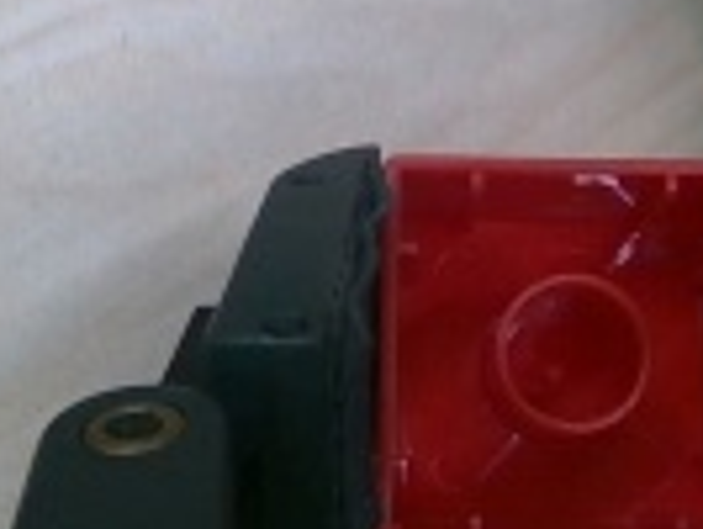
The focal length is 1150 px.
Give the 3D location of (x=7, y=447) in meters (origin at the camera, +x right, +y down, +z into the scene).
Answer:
(-0.036, 0.019, 0.127)

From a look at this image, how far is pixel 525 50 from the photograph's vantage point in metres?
0.136

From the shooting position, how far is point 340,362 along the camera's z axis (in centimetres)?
8.0

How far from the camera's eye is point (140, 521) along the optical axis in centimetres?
6.5

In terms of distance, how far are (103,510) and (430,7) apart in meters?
0.087

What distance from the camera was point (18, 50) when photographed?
136mm

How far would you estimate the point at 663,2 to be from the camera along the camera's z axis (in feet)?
0.451

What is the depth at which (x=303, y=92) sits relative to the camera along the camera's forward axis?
0.444 ft

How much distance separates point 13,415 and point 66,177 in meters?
0.027

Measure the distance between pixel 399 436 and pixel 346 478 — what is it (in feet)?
0.040

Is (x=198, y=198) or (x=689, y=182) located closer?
(x=689, y=182)

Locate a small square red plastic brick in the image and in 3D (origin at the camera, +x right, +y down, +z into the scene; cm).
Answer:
(562,372), at (1.7, 0.9, 9.3)

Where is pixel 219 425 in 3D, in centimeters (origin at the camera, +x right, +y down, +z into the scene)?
(-0.8, 1.0, 7.3)

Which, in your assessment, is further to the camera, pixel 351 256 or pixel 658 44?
pixel 658 44

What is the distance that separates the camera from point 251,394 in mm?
77

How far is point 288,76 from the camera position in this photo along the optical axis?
136 millimetres

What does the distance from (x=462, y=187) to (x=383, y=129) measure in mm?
42
